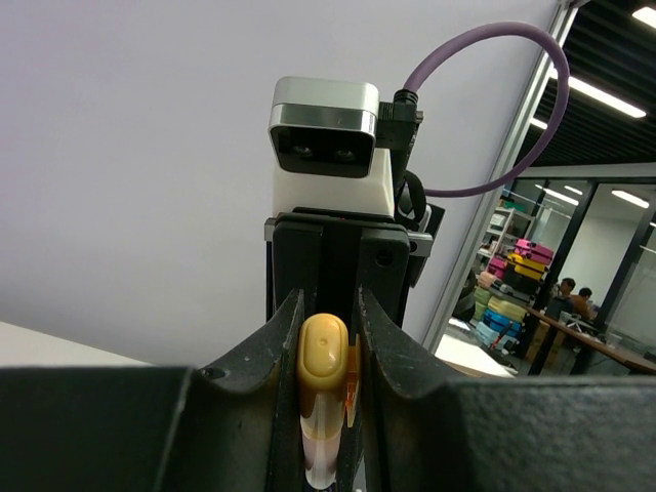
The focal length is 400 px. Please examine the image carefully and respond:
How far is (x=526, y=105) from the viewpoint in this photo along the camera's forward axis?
0.81 m

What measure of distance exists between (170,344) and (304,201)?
2.362ft

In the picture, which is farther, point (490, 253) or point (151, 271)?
point (490, 253)

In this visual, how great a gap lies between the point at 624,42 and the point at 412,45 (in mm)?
3337

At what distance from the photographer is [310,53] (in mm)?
744

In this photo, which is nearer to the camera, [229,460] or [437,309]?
[229,460]

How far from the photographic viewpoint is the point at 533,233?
5.36m

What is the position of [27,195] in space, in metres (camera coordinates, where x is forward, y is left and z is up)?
(0.726, 0.560, 0.095)

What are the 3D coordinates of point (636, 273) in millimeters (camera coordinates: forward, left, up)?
(4368, -3313, -285)

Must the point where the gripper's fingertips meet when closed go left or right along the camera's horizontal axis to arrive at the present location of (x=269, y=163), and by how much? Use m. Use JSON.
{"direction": "left", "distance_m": 0.122}

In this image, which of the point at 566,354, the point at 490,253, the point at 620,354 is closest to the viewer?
the point at 620,354

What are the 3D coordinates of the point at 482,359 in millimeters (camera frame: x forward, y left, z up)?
(1263, -467, -353)

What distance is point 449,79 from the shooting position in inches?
30.95

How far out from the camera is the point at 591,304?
442.4 centimetres

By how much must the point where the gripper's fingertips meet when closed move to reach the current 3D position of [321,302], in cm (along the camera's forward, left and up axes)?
(4.3, 0.4, -0.8)

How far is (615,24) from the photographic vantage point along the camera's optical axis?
2.97 meters

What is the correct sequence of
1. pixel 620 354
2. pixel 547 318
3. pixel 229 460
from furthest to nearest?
pixel 547 318, pixel 620 354, pixel 229 460

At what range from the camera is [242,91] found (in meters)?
0.74

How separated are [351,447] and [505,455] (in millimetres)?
141

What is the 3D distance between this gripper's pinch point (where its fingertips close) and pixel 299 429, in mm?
49

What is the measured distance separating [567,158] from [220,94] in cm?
559.0

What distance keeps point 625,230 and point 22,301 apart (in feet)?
18.00

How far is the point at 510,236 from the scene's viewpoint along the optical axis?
5506 millimetres

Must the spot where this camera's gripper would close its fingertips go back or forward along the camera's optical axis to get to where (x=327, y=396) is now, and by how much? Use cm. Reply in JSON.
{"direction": "back", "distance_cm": 4.5}

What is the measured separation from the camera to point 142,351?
0.80 meters

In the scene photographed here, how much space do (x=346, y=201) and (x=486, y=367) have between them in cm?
115.3

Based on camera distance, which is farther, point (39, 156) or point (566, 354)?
point (566, 354)
